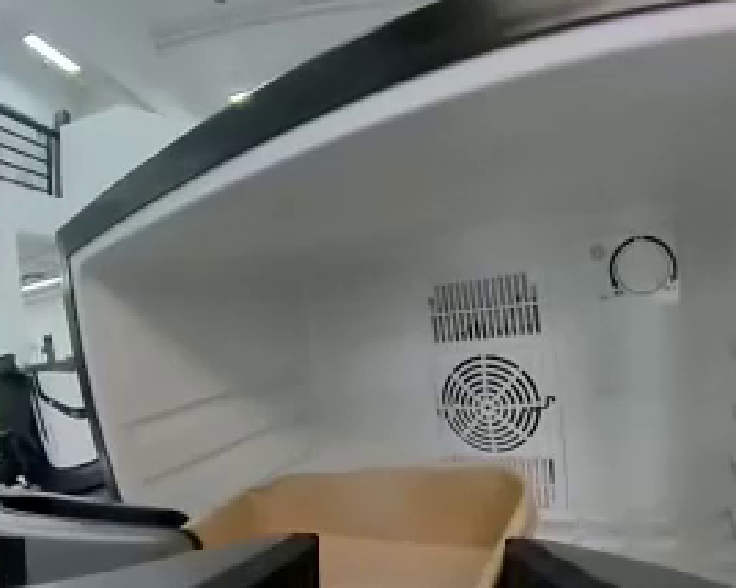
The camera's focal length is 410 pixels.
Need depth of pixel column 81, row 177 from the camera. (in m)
3.916 m
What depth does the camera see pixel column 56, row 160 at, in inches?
158.2 in
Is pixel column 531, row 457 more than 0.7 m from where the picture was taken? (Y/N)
N
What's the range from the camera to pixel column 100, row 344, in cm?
24.1 cm
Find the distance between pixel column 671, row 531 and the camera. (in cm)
23.6 cm
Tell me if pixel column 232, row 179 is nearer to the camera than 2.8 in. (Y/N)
N
